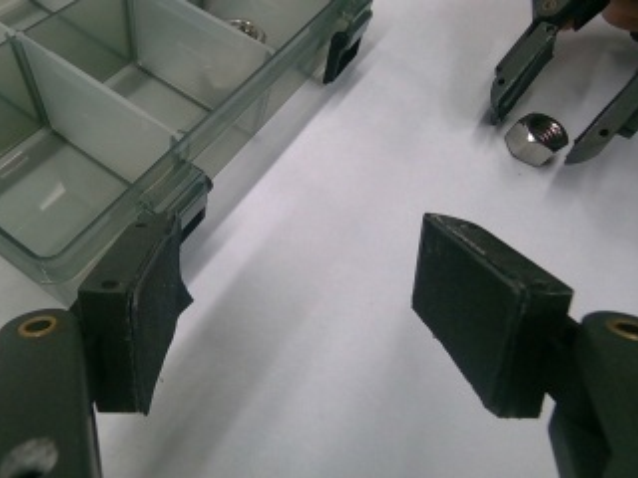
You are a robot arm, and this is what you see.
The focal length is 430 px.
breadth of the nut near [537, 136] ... 2.2 cm
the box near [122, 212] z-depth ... 10.8 cm
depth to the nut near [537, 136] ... 18.8 cm
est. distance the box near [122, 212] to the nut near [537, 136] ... 18.0 cm
